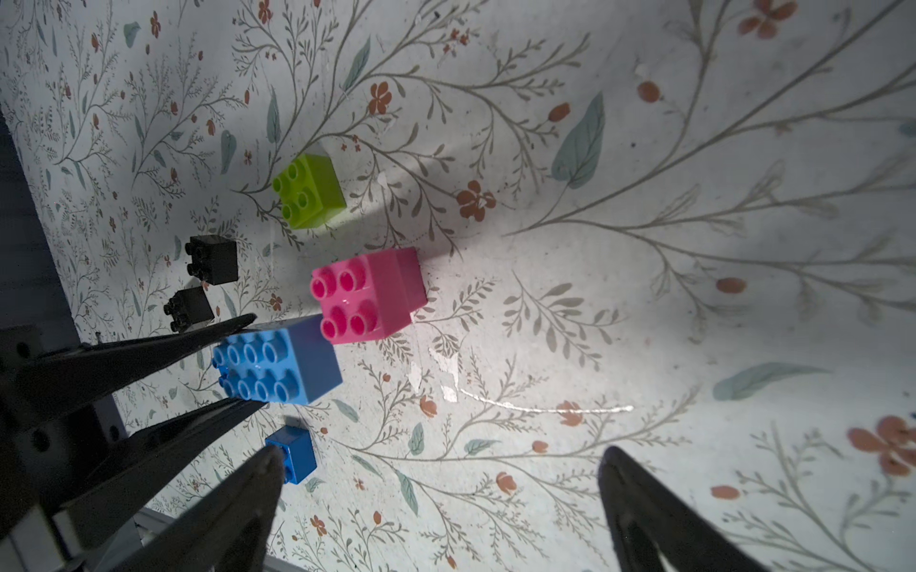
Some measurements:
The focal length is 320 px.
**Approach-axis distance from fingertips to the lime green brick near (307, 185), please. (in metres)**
About 0.123 metres, forward only.

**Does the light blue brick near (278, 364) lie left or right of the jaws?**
Left, as far as I can tell.

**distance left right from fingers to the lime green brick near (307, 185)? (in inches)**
My estimate is 3.2 inches to the left.

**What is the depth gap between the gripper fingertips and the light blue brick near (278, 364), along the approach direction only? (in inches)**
About 1.8 inches.

